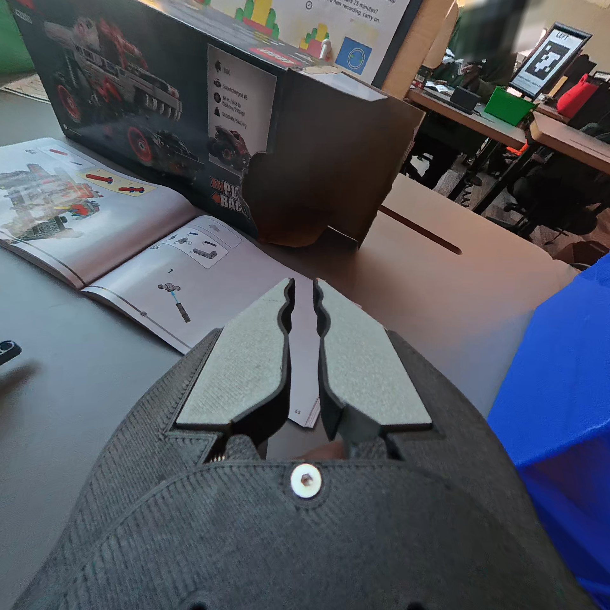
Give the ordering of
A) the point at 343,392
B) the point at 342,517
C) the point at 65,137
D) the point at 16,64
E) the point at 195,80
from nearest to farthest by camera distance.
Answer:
the point at 342,517, the point at 343,392, the point at 195,80, the point at 65,137, the point at 16,64

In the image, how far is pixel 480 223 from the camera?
0.455 m

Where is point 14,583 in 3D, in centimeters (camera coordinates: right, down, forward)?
(-12.0, 11.5, 10.6)

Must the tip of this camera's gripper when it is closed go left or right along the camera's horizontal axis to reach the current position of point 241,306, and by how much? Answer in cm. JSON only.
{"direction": "left", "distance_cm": 5.3}

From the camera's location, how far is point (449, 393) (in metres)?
0.072

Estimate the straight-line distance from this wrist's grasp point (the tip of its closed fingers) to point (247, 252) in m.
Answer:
0.119

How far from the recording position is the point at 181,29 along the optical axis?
0.173 meters

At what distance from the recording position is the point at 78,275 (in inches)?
7.24

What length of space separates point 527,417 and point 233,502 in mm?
195

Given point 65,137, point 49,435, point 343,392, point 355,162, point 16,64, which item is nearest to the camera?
point 343,392

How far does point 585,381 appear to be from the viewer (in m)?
0.141

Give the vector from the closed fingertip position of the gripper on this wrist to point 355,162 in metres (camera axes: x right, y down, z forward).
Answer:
(0.048, -0.120, 0.088)

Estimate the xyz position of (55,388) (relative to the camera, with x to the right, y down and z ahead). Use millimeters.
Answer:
(-145, 49, 149)

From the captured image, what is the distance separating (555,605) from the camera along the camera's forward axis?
0.037 meters

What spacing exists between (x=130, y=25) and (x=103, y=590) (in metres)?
0.300

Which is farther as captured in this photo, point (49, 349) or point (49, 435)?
point (49, 349)

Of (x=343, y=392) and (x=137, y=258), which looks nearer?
(x=343, y=392)

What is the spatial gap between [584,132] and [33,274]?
101.14 inches

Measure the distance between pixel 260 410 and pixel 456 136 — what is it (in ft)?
5.462

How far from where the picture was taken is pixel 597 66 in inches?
131.14

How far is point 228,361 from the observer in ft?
0.268

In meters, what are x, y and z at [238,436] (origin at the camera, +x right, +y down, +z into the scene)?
(-0.016, 0.031, 0.060)

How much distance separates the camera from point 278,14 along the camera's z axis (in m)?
0.268

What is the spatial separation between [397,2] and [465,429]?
36.9cm

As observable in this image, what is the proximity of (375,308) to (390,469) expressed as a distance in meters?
0.215

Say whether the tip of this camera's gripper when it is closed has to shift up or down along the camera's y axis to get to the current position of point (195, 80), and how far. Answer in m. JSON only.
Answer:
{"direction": "up", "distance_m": 0.153}

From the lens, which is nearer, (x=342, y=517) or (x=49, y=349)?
(x=342, y=517)
